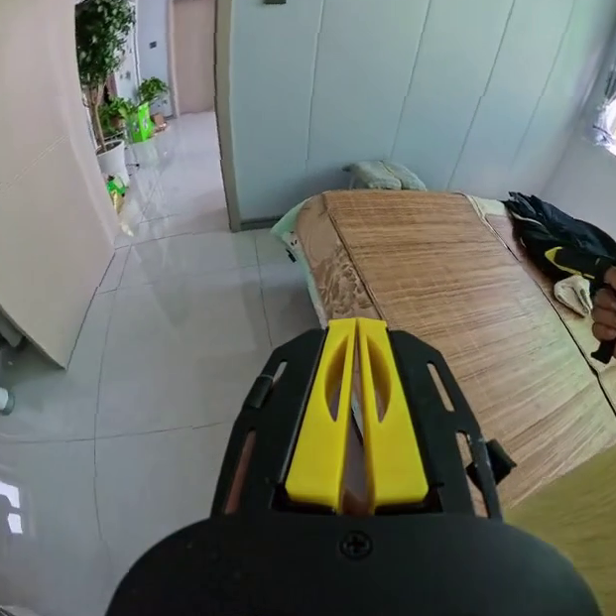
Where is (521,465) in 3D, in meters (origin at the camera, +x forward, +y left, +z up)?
(0.450, -0.479, -0.363)

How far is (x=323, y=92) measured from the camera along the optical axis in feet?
3.920

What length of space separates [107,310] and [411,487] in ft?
5.564

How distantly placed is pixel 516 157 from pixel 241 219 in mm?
2057

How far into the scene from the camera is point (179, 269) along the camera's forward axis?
1.520m

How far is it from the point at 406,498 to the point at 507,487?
2.112 feet

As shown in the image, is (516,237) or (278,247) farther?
(278,247)

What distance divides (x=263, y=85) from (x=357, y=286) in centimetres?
113.5

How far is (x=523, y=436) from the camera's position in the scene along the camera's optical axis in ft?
1.623

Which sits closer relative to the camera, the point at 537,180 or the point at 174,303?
the point at 174,303

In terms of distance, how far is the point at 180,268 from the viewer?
1.525 meters

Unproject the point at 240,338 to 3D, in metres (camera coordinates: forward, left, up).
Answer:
(1.250, 0.307, -0.135)

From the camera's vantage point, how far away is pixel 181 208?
190.0cm

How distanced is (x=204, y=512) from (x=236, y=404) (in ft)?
1.410

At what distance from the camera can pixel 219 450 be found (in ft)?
3.088

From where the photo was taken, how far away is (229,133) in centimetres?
127.5

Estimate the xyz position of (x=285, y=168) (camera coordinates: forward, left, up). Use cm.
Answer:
(149.1, 14.9, 78.9)

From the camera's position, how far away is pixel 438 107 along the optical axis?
1.294 m

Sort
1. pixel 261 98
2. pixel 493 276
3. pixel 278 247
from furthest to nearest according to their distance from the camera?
pixel 278 247
pixel 261 98
pixel 493 276

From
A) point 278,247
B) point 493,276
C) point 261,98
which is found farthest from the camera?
point 278,247

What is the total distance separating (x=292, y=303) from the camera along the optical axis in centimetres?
138.2

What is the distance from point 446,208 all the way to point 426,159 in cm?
73.9

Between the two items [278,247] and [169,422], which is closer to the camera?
[169,422]
